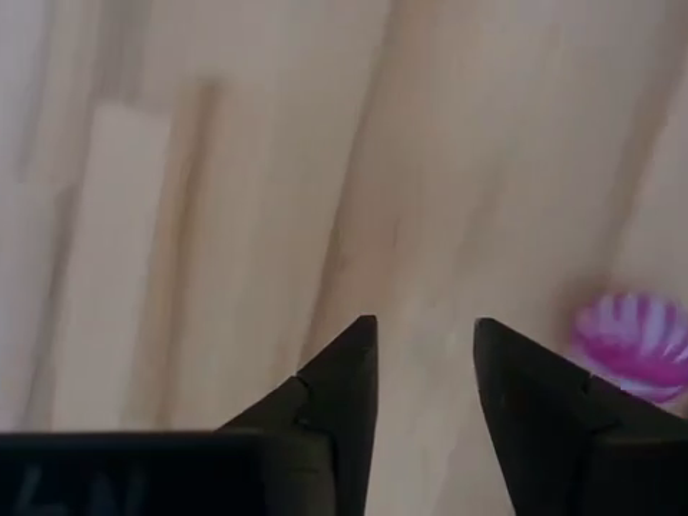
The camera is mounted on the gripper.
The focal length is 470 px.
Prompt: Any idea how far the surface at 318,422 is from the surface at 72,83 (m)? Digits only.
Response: 0.259

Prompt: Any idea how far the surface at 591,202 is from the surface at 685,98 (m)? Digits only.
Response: 0.065

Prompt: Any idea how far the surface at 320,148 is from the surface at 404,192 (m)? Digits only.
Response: 0.048

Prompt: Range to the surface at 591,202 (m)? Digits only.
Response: 0.221

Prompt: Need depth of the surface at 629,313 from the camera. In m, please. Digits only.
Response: 0.204

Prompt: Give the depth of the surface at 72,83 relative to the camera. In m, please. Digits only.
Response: 0.251

